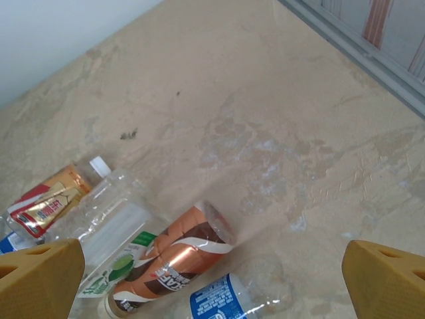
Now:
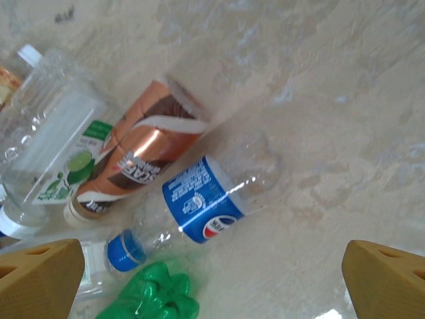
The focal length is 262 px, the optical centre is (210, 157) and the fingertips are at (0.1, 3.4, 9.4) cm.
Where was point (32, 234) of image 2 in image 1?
out of view
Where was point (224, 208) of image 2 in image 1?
out of view
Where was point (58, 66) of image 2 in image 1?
[121, 183]
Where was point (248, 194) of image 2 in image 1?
[263, 313]
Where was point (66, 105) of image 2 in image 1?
[122, 214]
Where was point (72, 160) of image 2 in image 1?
[117, 261]
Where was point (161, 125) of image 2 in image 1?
[196, 246]
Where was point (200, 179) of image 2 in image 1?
[224, 298]
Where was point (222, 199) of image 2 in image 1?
[240, 318]
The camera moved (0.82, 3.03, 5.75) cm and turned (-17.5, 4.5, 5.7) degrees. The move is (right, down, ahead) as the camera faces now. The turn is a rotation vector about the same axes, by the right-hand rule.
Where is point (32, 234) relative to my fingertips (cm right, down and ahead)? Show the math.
Match in image 1: out of view, so can't triangulate
Depth ≈ 25.1 cm
Right of the camera = (x - centre x) * depth / focal length = (32 - 210) * 25.1 / 262 = -17.1 cm
Down from the camera = (y - centre y) * depth / focal length = (234 - 157) * 25.1 / 262 = 7.4 cm
Offset = (right, down, depth) - fingertips = (-17.1, 7.4, 25.1) - (0.1, 3.4, 9.4) = (-17.2, 4.0, 15.7) cm
Would the fingertips close on that exact spot? no
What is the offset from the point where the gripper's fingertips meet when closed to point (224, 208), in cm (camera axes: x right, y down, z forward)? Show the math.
Match in image 1: out of view, so can't triangulate
Depth ≈ 18.2 cm
Right of the camera = (x - centre x) * depth / focal length = (224 - 210) * 18.2 / 262 = 1.0 cm
Down from the camera = (y - centre y) * depth / focal length = (208 - 157) * 18.2 / 262 = 3.5 cm
Offset = (right, down, depth) - fingertips = (1.0, 3.5, 18.2) - (0.1, 3.4, 9.4) = (0.9, 0.1, 8.8) cm
Would the fingertips close on that exact spot? no
